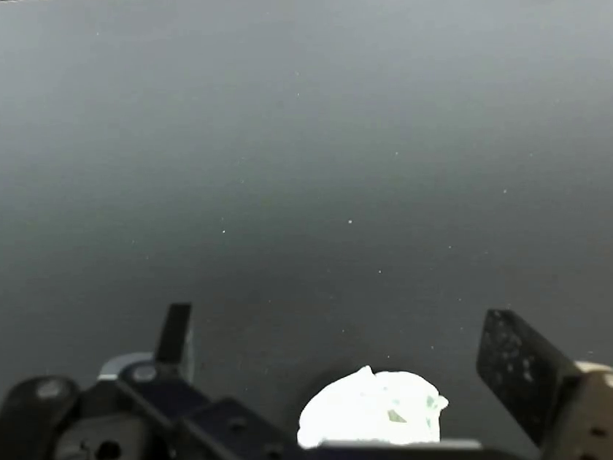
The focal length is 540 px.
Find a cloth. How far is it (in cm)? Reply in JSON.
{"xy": [371, 410], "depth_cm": 48.3}
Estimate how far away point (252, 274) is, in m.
0.53
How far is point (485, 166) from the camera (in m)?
0.49
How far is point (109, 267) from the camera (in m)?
0.53
